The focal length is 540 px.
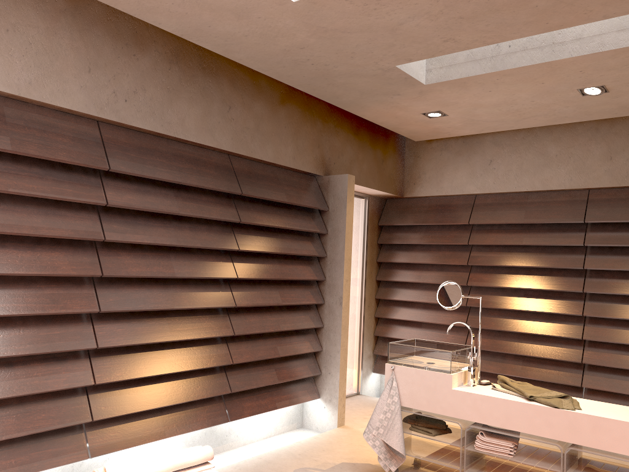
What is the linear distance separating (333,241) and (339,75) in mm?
1376

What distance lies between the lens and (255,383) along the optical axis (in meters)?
3.80

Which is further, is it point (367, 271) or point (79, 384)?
point (367, 271)

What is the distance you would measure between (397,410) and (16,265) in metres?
2.15

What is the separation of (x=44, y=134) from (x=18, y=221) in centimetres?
46

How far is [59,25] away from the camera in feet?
9.13

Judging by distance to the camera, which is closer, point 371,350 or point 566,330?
point 566,330

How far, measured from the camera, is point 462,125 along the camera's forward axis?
4.64 m

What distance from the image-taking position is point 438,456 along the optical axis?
3.12 metres

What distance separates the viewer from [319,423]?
14.3 feet

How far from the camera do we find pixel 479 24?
2.75m

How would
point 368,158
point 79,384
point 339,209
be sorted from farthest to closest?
point 368,158, point 339,209, point 79,384

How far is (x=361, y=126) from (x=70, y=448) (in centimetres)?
346

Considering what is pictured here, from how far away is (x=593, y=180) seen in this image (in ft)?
14.8

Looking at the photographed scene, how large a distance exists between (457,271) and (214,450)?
2.73m

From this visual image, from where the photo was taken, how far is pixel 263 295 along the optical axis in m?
3.90

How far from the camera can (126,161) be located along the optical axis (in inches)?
119

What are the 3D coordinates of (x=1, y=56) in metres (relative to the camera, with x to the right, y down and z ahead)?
(-1.47, -0.84, 2.56)

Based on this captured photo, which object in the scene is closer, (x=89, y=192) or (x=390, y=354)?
(x=89, y=192)

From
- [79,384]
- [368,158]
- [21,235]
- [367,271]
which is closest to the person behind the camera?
[21,235]

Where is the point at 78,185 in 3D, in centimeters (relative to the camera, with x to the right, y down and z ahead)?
(-122, -26, 283)

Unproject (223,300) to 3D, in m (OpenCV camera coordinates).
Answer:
(-0.60, 0.43, 3.58)

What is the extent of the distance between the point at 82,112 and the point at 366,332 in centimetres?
354
